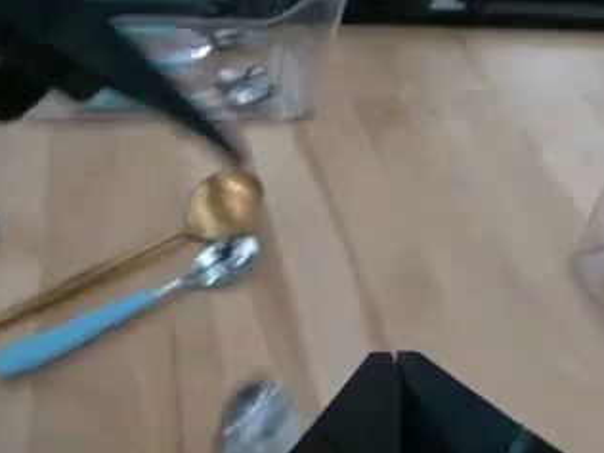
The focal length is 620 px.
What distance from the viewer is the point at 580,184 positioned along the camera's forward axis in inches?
18.84

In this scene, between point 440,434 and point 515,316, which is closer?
point 440,434

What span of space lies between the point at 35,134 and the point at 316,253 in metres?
0.217

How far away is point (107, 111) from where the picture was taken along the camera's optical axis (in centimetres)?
47.0

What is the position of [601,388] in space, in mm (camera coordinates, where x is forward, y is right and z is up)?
(340, 172, -93)

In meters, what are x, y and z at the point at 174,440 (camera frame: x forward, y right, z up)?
(0.292, -0.060, -0.102)

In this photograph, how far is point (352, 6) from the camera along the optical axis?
0.618 meters

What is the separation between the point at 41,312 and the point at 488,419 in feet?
1.015

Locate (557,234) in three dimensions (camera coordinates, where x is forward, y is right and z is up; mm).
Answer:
(431, 182, -5)

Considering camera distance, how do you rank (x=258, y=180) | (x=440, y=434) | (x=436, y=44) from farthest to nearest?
(x=436, y=44), (x=258, y=180), (x=440, y=434)

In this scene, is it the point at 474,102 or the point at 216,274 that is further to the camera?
the point at 474,102

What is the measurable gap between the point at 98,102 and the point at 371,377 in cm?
42.2

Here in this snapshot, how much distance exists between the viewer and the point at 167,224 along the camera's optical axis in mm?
394

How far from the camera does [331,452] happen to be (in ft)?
0.217

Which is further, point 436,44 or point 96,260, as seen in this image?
point 436,44

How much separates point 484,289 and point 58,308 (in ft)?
0.827

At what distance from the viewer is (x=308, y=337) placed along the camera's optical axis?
34.3cm

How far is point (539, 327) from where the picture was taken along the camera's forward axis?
1.207 ft

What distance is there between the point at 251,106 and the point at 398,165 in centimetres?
12.3

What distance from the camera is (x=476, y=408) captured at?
7.8cm

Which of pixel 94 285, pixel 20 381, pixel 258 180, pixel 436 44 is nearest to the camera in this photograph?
pixel 20 381

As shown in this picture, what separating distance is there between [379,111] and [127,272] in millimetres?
255

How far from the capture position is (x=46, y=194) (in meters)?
0.402
